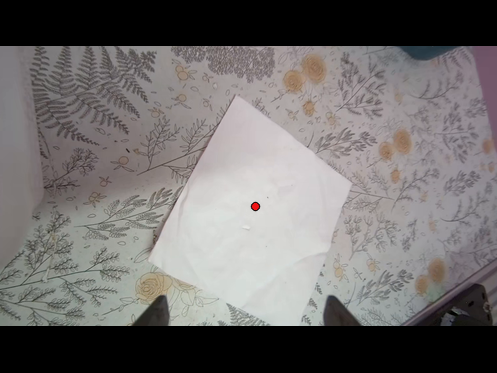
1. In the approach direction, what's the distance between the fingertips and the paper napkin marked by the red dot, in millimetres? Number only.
162
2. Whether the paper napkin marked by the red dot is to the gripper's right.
yes
